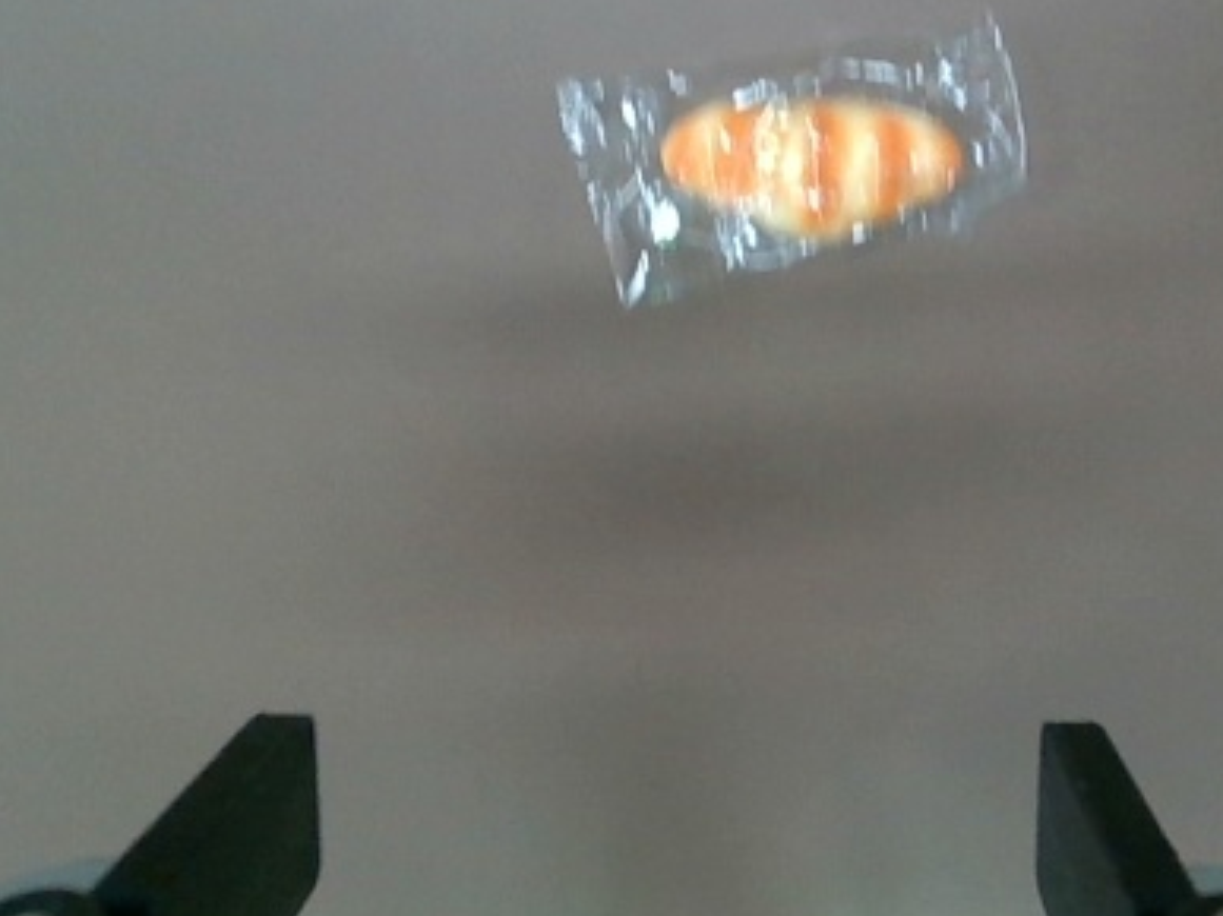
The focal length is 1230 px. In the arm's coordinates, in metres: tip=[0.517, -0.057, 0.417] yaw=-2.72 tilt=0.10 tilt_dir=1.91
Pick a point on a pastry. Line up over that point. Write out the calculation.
Pastry: pixel (804, 150)
Going straight down, the gripper lands at: (735, 169)
Gap right in the image ≈ 0.030 m
Gap up in the image ≈ 0.008 m
Image right, in the arm's axes = (cos(yaw), sin(yaw)) = (cos(-2.72), sin(-2.72)) = (-0.912, -0.409)
Image up, in the arm's axes = (-sin(yaw), cos(yaw)) = (0.409, -0.912)
Move = gap right × image right + gap up × image up = 0.030 × (-0.912, -0.409) + 0.008 × (0.409, -0.912) = (-0.024, -0.020) m
Target = tip + move = (0.517, -0.057) + (-0.024, -0.020) = (0.493, -0.077) m
Distance to move = √((-0.024)² + (-0.020)²) = 0.031 m
Lined up before the move (within 0.02 m)? 0.031 ≥ 0.02, so no
